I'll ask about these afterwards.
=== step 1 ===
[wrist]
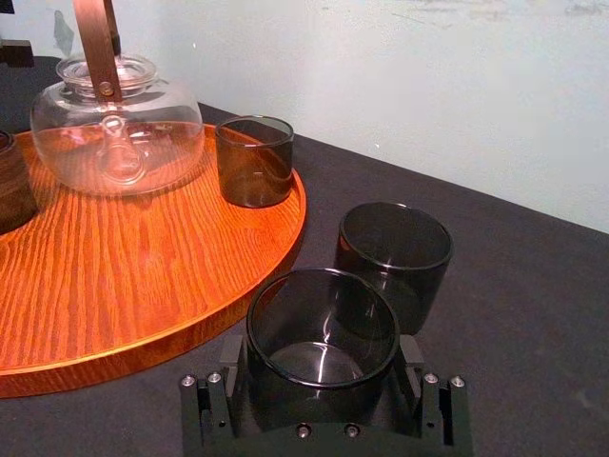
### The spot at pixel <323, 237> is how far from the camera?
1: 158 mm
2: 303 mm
2: 303 mm

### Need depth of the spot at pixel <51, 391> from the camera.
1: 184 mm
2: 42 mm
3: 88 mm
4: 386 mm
1: 184 mm

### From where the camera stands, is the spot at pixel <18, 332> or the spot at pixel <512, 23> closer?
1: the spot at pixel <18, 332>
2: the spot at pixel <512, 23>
1: the spot at pixel <18, 332>

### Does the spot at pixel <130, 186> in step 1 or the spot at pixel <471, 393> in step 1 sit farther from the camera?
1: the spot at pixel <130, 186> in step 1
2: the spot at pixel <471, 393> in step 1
1: the spot at pixel <130, 186> in step 1

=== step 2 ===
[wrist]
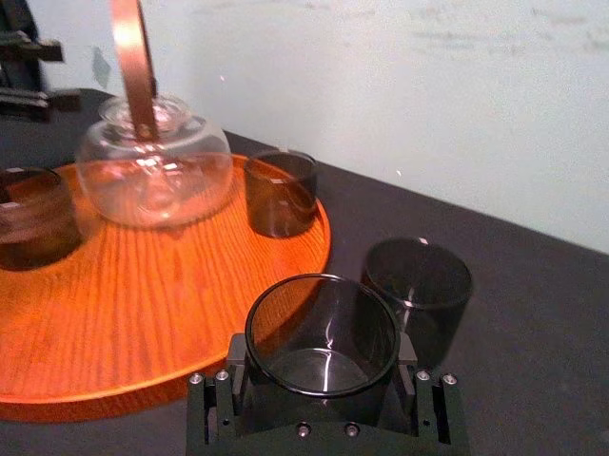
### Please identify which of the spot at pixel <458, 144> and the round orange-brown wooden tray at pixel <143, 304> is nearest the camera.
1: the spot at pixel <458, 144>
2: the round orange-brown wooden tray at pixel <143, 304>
2: the round orange-brown wooden tray at pixel <143, 304>

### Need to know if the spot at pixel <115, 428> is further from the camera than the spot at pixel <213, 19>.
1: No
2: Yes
1: No

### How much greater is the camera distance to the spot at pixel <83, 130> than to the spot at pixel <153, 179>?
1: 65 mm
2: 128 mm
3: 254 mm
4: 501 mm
3: 254 mm

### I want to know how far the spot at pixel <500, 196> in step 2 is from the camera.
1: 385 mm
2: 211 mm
1: 385 mm

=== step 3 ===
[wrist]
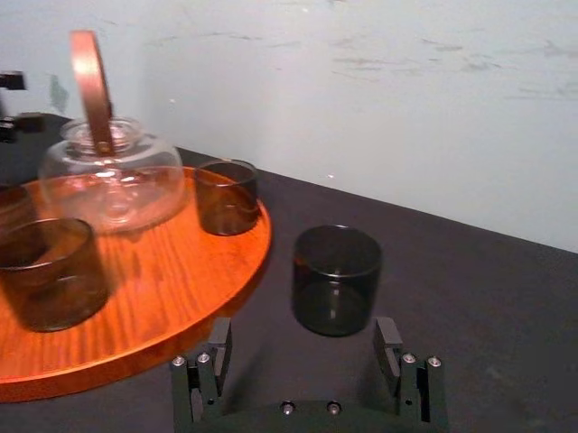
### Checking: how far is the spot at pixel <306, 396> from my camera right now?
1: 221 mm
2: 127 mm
1: 221 mm

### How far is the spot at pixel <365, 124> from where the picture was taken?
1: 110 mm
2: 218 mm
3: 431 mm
3: 431 mm

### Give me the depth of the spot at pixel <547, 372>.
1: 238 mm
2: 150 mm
1: 238 mm

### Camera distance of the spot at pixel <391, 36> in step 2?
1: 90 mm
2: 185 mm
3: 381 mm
3: 381 mm

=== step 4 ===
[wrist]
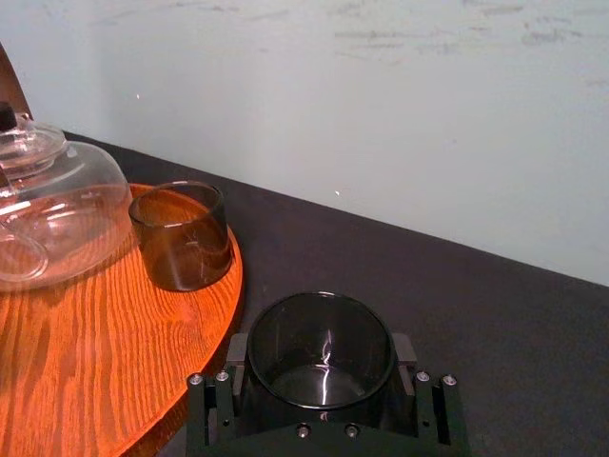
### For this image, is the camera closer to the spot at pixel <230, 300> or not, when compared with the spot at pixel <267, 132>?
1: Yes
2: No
1: Yes

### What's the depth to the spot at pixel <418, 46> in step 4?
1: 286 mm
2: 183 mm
1: 286 mm

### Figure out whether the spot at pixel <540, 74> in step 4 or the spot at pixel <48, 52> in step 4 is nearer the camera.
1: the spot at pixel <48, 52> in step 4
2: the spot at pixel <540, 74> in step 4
2: the spot at pixel <540, 74> in step 4

